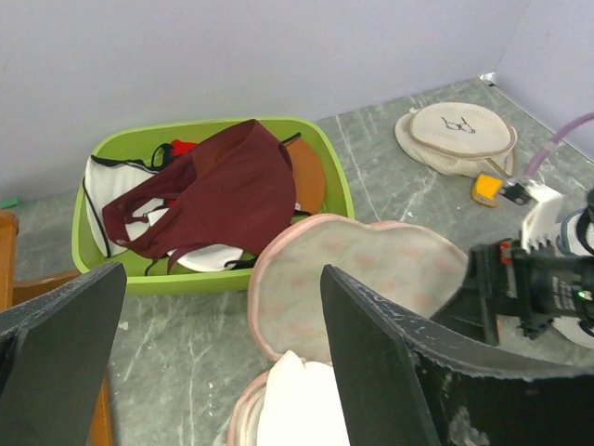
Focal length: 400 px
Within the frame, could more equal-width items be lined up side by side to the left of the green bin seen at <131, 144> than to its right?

No

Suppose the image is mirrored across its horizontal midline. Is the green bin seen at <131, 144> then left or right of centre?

Left

